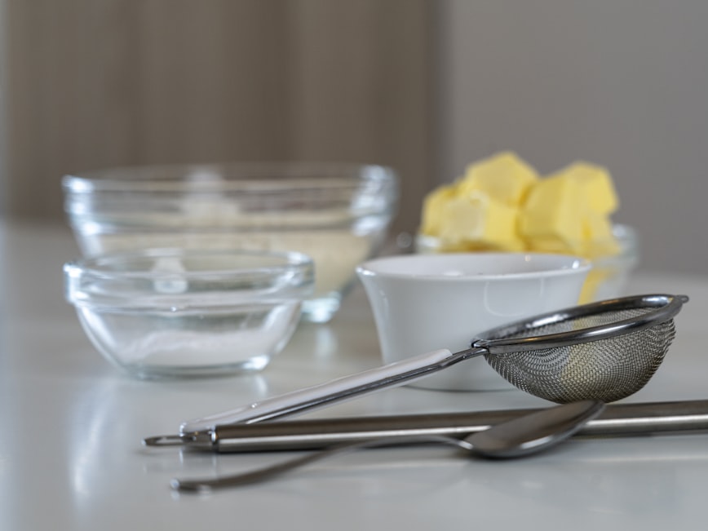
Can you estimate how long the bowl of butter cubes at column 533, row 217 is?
Approximately 0.095 m
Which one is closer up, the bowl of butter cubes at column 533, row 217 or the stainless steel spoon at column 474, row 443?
The stainless steel spoon
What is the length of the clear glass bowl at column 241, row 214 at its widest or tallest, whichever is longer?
Approximately 0.148 m
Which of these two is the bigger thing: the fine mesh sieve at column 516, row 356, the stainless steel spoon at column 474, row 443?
The fine mesh sieve
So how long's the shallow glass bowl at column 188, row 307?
Approximately 0.086 m
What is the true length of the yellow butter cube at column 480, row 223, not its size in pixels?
Approximately 0.039 m
